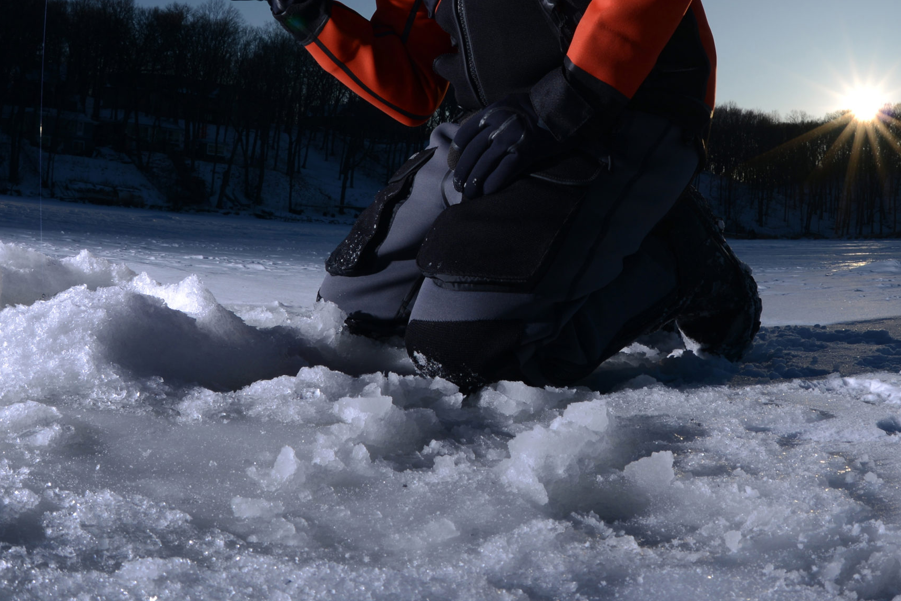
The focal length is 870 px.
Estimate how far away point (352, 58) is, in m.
1.67
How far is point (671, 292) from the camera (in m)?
1.38
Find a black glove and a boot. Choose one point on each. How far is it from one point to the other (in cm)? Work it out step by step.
Black glove: pixel (531, 130), depth ≈ 124.1 cm
Boot: pixel (710, 281), depth ≈ 140.8 cm
Offset in the image plane ≈ 39.1 cm
Depth offset = 140.8 − 124.1 = 16.7 cm
Total distance = √(offset in the image plane² + depth offset²) = √(39.1² + 16.7²) = 42.5 cm
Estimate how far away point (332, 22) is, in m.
1.66
